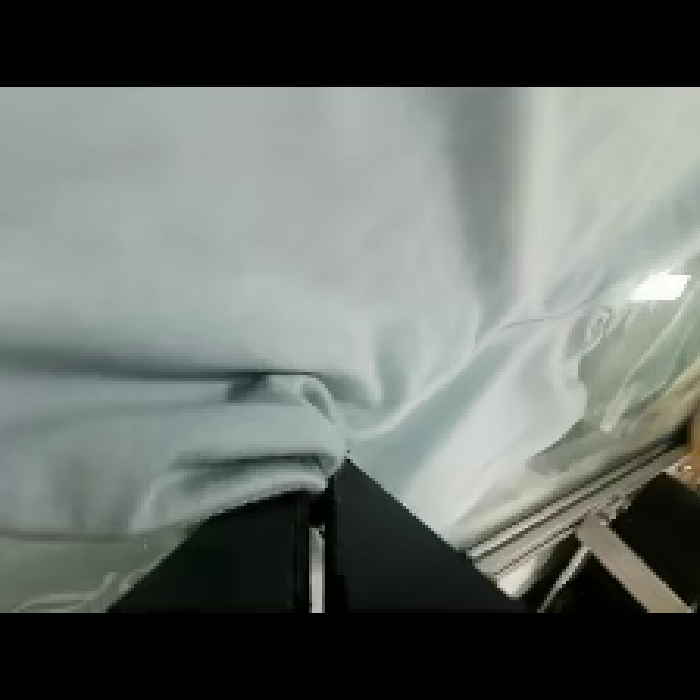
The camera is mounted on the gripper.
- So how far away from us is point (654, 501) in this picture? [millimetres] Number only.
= 512
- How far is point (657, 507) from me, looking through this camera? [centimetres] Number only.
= 50.8
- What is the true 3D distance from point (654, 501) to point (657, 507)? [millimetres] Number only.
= 5
